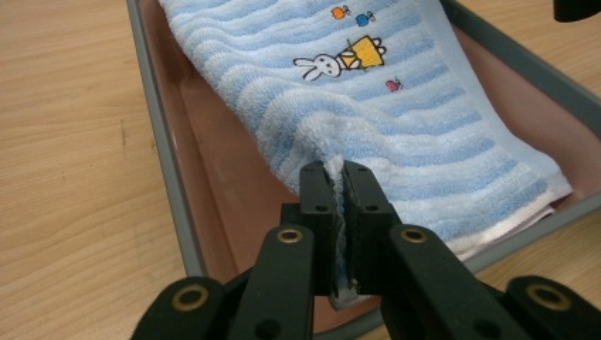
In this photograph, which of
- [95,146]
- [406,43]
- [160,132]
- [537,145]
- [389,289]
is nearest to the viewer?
[389,289]

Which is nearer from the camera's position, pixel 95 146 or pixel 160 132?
pixel 160 132

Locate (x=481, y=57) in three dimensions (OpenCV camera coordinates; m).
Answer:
(0.118, -0.072, 0.197)

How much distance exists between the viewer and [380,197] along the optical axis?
84mm

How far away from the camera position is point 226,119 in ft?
0.81

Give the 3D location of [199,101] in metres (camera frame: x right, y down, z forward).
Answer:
(-0.084, -0.057, 0.259)

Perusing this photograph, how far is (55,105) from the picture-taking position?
0.26 meters

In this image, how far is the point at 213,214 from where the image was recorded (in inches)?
7.36

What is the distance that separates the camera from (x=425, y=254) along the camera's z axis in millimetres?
63

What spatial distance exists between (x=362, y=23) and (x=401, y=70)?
45 millimetres

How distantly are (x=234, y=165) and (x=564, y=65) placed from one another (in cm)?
33.6

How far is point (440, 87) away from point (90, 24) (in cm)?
36.1

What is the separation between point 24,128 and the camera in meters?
0.24

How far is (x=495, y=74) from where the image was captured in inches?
7.54

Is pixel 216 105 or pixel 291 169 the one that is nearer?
pixel 291 169

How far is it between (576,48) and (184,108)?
15.65 inches

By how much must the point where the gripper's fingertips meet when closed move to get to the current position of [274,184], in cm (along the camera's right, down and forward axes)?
(-2.8, 0.4, 10.0)

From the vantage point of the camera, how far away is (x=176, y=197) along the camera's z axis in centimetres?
9.4

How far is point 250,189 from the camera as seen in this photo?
0.689ft

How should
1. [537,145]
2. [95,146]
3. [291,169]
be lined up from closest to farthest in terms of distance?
[291,169]
[537,145]
[95,146]

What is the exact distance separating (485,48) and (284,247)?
198 mm

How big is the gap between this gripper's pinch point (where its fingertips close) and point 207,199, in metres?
0.10

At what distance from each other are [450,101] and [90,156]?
0.835ft

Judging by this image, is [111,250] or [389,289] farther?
[111,250]

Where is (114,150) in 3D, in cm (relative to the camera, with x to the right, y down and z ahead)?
(-14.1, -1.4, 23.3)

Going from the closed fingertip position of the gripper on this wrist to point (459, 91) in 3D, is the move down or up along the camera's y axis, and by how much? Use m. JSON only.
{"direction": "up", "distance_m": 0.054}

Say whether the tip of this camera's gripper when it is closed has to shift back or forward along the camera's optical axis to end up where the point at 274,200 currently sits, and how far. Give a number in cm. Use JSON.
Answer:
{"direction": "forward", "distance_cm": 9.3}
